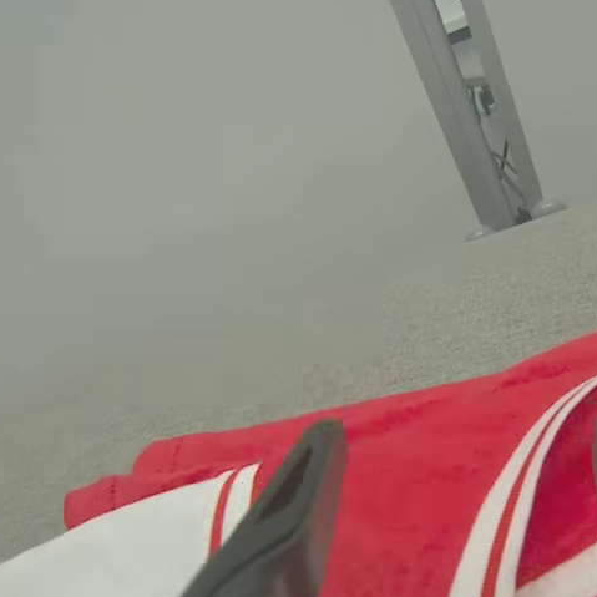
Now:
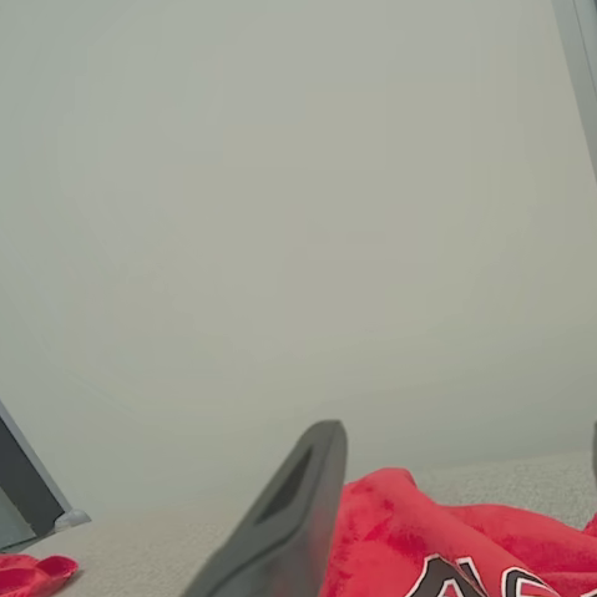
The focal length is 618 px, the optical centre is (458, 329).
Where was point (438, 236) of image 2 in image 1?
[200, 52]
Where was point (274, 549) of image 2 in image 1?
on the gripper
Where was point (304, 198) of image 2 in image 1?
[17, 25]
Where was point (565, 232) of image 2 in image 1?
[350, 28]
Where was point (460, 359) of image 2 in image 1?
[264, 202]
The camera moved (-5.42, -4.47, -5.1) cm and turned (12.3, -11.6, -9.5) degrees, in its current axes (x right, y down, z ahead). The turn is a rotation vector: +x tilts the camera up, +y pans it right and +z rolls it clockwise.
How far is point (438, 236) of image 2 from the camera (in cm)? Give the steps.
In image 1: (200, 52)
Lens distortion: small
Without the rotation = (200, 52) rotated by (-12.3, 11.6, 9.5) degrees = (382, 185)
Disparity in x = 382 - 438 = -56 px
Pixels from centre = 382 - 458 = -76 px
Depth = (focal length * move right - pixels from centre * move ahead) / disparity = (618 * (-5.42) - (-76) * (-5.1)) / (-56) = (-3349.56 - 387.6) / (-56) = -3737.16 / (-56) = 66.7 cm
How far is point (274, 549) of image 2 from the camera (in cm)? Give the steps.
In image 1: it moves with the camera, so can't triangulate
Estimated depth ≈ 7.8 cm
